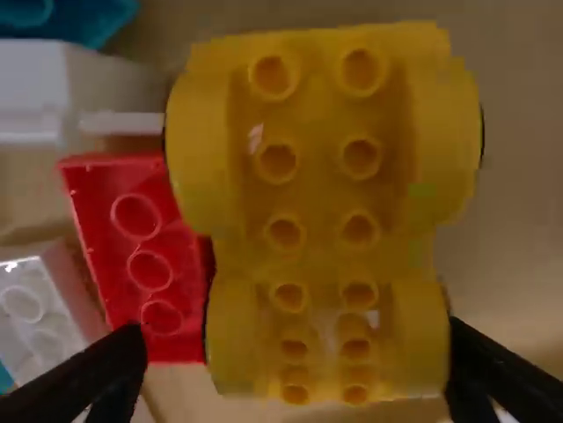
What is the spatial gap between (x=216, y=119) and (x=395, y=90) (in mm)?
34

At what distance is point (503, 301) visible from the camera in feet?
0.343

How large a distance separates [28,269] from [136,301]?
31 mm

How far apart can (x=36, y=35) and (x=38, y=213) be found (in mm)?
54

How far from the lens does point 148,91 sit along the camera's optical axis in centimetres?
8.3

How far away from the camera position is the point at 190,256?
0.297 feet

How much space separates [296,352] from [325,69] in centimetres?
6.4

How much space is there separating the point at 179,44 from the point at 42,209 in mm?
65

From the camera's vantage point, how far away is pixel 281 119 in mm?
69

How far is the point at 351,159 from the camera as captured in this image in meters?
0.069

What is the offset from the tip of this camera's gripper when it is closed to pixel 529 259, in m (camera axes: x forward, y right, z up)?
(0.004, 0.069, 0.021)

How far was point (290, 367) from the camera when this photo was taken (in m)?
0.084

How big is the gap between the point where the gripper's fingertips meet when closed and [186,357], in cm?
3.4

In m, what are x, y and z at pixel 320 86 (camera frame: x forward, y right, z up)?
(0.067, 0.006, 0.025)

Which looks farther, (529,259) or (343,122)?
(529,259)

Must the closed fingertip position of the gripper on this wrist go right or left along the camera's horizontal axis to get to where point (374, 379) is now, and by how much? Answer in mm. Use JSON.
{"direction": "right", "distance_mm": 20}

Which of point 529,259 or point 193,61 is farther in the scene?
point 529,259

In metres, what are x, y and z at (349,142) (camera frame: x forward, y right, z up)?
(0.067, 0.012, 0.014)

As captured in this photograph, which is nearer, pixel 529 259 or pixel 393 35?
pixel 393 35

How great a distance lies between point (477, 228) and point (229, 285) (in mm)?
70

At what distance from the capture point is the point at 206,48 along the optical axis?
0.070 meters

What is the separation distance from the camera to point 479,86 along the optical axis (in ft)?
0.272

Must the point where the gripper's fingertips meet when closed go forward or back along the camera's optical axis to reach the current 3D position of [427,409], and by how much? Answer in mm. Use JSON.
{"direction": "forward", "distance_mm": 26}

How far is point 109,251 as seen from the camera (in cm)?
9.3

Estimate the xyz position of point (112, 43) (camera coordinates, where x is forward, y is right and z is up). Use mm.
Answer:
(85, -45, 43)
